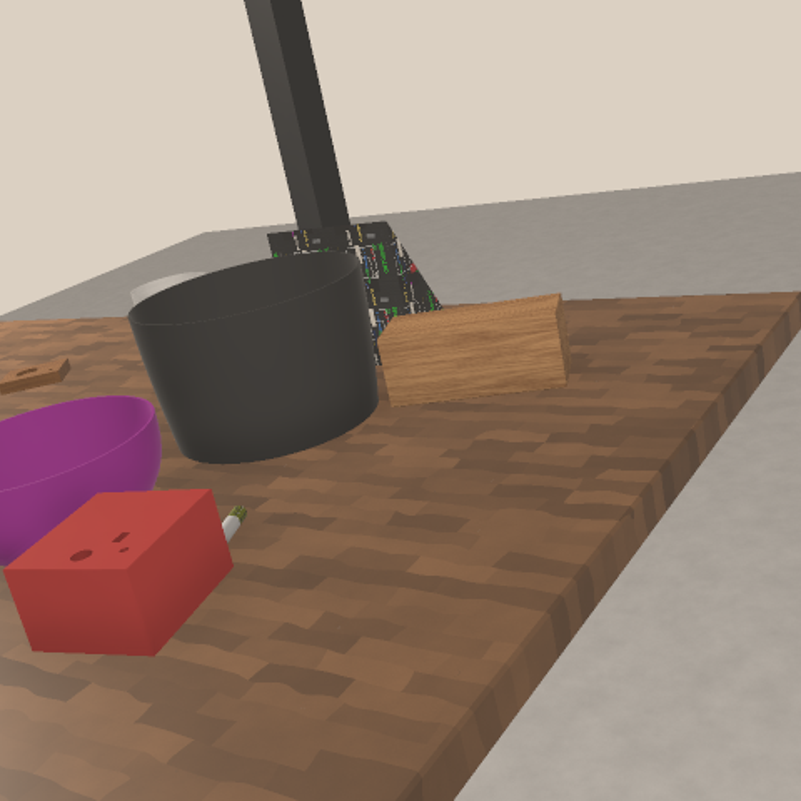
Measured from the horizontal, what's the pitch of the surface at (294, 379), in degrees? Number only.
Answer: 85
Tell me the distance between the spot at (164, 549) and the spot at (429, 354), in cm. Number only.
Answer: 32
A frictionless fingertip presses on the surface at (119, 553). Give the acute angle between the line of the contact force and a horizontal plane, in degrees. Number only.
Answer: 89
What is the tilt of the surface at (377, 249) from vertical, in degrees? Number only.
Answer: 0
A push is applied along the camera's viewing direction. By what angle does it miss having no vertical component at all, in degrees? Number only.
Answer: 19
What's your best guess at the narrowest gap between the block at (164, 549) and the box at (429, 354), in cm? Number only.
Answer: 25
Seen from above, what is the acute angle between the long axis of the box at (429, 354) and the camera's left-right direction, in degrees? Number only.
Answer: 12
